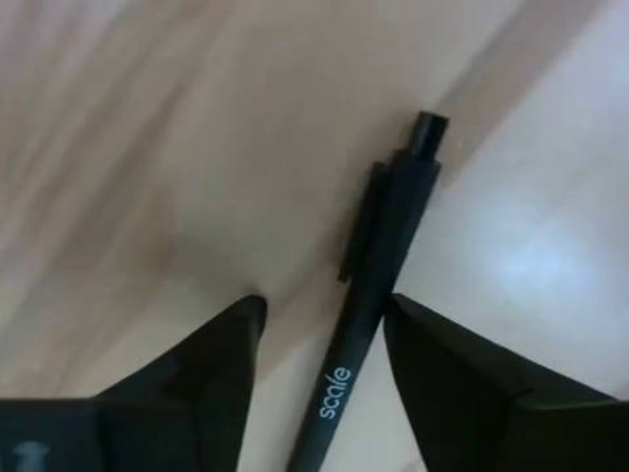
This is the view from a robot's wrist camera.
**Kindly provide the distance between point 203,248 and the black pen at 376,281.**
Around 3.9 cm.

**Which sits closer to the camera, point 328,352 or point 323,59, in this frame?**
Point 323,59.

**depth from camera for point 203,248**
Around 9.4 cm.

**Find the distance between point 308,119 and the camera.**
Around 8.3 cm.

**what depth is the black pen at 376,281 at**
Around 9.5 cm.

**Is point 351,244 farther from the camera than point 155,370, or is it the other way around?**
Point 351,244.

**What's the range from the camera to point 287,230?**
Around 9.5 cm.

